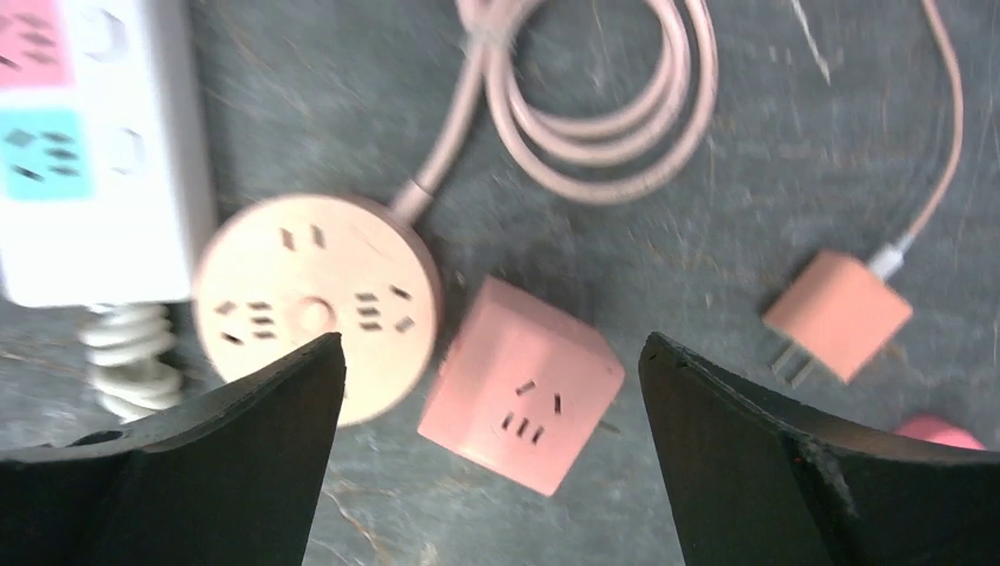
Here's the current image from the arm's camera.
Query: If you number the objects in this photo along a horizontal line so that the orange socket block at <839, 313> gets a larger number than the white power strip at <105, 176>, do you start counting from the right or left?
Result: left
Query: Would a block dropped immediately to the image-left of the orange socket block at <839, 313> crowd the space between the orange socket block at <839, 313> and the white power strip at <105, 176>?
Result: yes
Query: Taking image rows numbered from the bottom, is the row of the white power strip at <105, 176> minus the row of the orange socket block at <839, 313> positive or negative?
Result: positive
